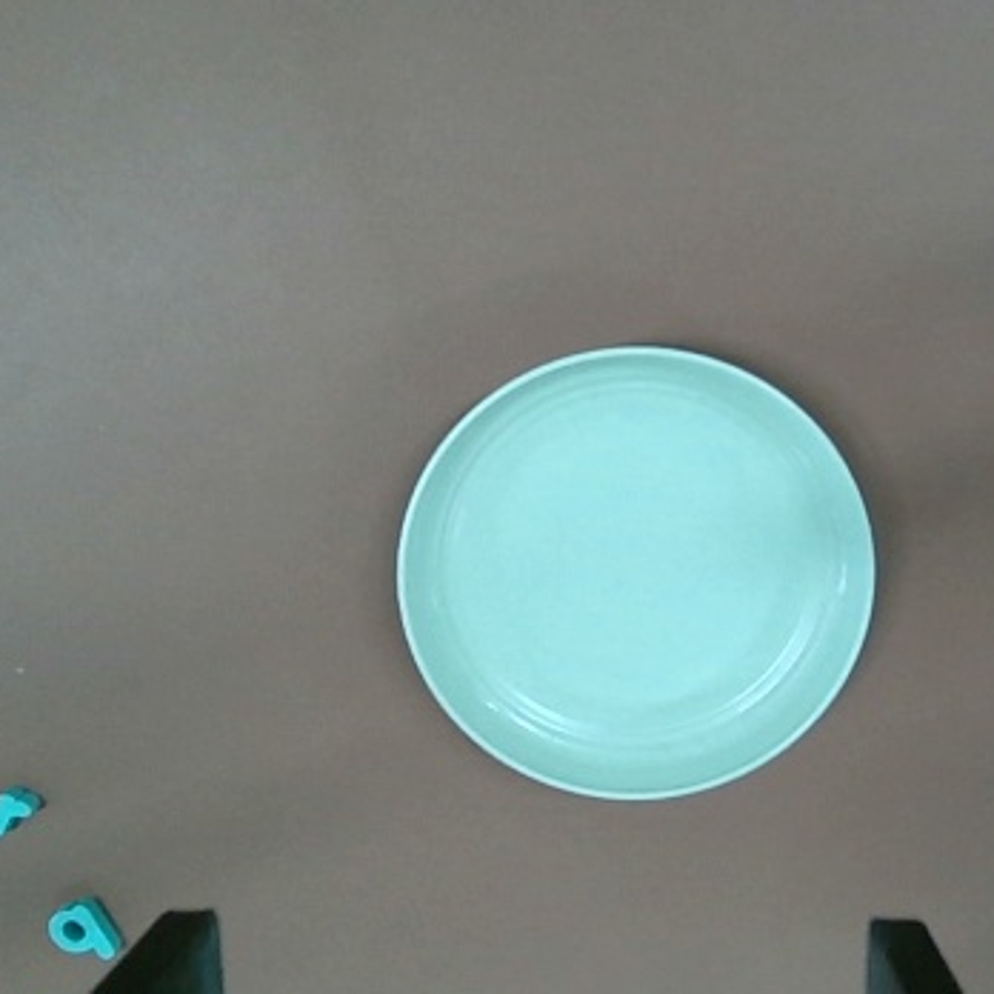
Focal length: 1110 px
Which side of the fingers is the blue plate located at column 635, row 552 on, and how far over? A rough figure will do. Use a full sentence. Relative to the jaws, the side-to-side position of the blue plate located at column 635, row 552 is 17 millimetres right.
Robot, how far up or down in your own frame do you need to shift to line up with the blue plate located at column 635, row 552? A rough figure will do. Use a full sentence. In the wrist view, the vertical jog that puts the tool tip in line with the blue plate located at column 635, row 552 is 18 millimetres up.
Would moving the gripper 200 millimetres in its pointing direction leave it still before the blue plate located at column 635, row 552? yes
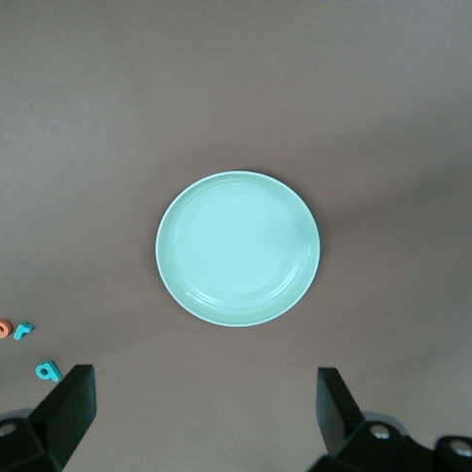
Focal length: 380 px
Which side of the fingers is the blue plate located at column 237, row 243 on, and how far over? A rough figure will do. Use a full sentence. Relative to the jaws, the side-to-side position of the blue plate located at column 237, row 243 is 17 millimetres right.
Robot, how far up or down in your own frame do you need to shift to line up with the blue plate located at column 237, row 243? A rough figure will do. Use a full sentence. In the wrist view, the vertical jog that puts the tool tip in line with the blue plate located at column 237, row 243 is 16 millimetres up.
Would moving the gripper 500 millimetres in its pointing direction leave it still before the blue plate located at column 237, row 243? no
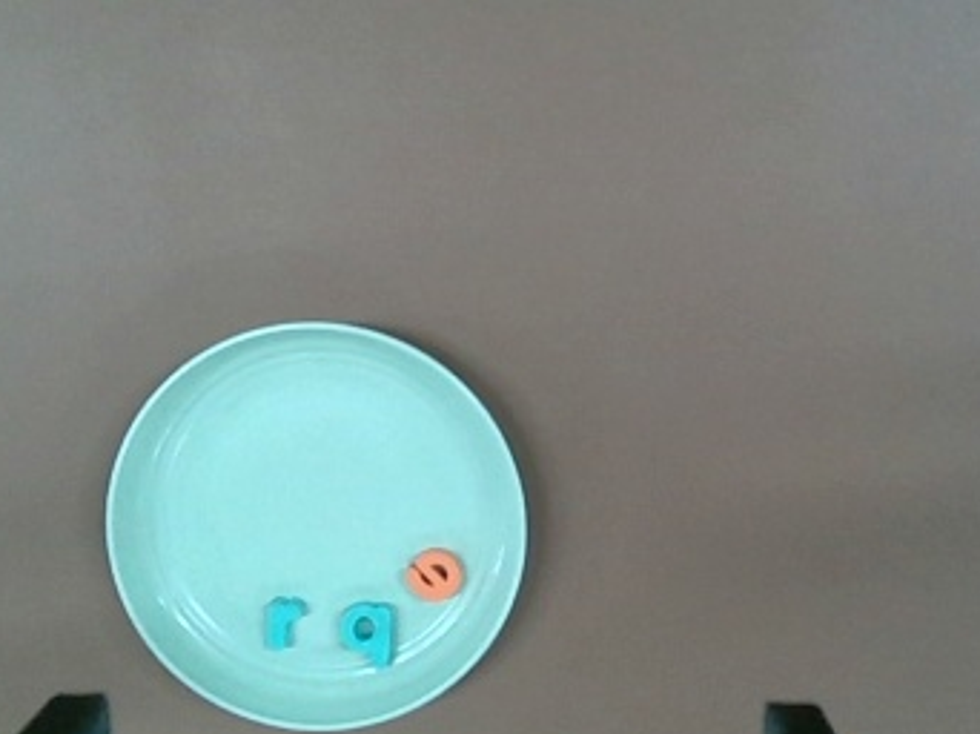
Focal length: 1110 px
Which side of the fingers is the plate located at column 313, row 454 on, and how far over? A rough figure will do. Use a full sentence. Relative to the jaws, the side-to-side position of the plate located at column 313, row 454 is 86 millimetres left.
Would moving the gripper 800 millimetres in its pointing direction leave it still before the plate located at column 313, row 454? no
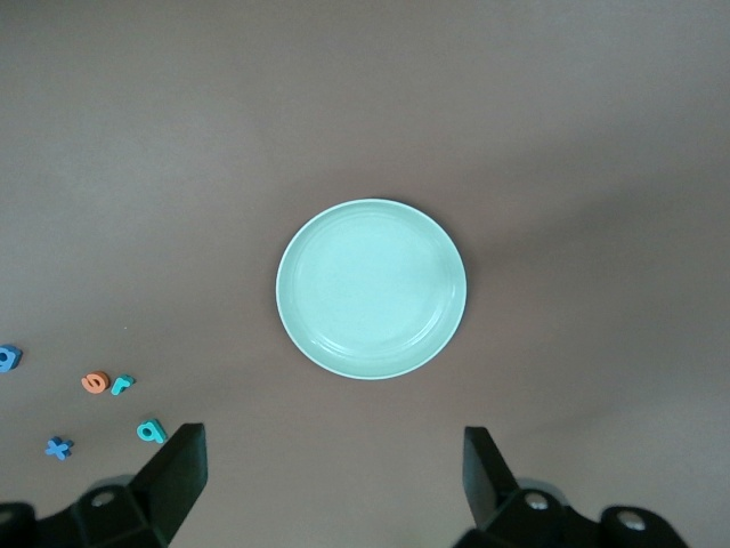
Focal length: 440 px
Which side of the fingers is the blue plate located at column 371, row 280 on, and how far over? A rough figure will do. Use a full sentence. Relative to the jaws, the side-to-side position of the blue plate located at column 371, row 280 is 17 millimetres right.
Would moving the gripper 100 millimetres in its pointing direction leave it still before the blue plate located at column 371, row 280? yes
